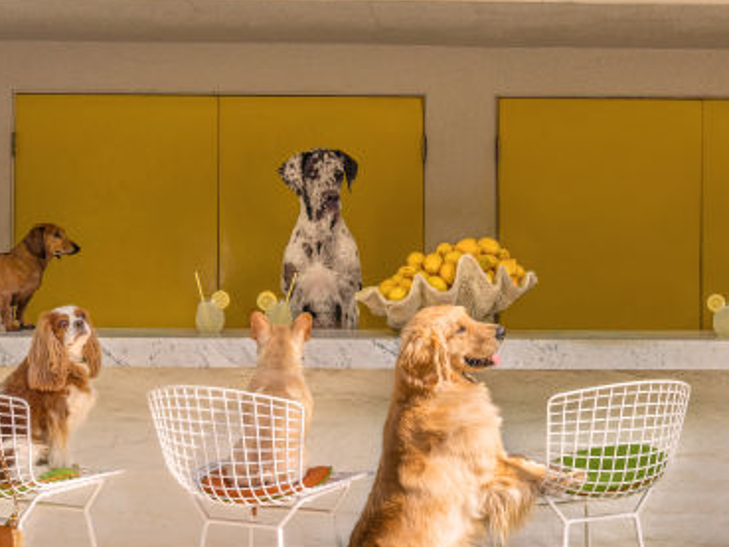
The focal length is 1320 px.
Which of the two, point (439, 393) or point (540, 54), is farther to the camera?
point (540, 54)

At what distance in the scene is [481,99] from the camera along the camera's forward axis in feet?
24.0

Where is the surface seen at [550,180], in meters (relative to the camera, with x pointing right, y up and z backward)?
(1.04, 0.52, -7.33)

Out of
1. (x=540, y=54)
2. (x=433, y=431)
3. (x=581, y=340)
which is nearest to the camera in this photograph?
(x=433, y=431)

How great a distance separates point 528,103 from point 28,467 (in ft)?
13.4

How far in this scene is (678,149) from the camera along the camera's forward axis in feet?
23.9

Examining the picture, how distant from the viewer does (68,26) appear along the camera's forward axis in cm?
683

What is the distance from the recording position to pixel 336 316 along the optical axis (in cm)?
497

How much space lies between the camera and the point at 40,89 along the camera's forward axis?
24.5 ft

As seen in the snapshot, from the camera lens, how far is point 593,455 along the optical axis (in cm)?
403

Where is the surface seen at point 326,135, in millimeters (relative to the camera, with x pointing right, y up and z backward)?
(-204, 772, -7365)

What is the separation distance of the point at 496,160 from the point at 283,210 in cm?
122

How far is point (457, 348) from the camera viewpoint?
3.76 meters

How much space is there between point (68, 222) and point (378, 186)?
5.71ft

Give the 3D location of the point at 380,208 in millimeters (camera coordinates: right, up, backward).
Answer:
(93, 365, -7348)

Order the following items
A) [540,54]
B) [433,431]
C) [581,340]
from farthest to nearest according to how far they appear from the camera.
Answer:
[540,54] > [581,340] > [433,431]

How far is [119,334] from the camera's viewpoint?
15.2 feet

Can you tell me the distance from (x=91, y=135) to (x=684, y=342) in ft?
13.5

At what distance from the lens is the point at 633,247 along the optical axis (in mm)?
7319

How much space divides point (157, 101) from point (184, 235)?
0.76 metres

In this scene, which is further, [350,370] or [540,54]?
[540,54]

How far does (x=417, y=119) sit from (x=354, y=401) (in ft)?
9.68
